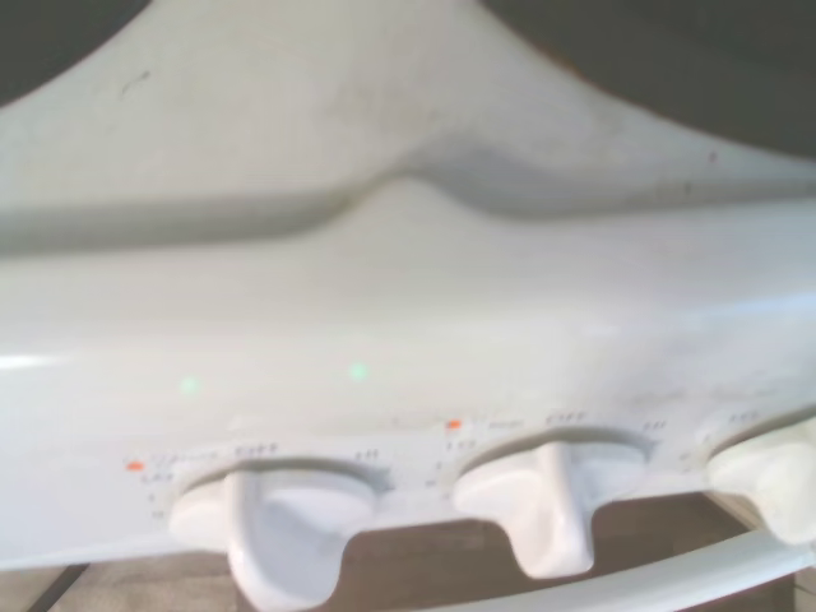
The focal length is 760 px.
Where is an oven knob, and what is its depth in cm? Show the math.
Location: (282, 523)
Edge pixels: (181, 540), (347, 540)
Apparent span = 347 - 181 = 166 px
Real span ~ 4.2 cm
Depth = focal length * real span / apparent span = 760 * 4.2 / 166 = 19.2 cm
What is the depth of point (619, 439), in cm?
18.9
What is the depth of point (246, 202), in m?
0.151
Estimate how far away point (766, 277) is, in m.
0.148
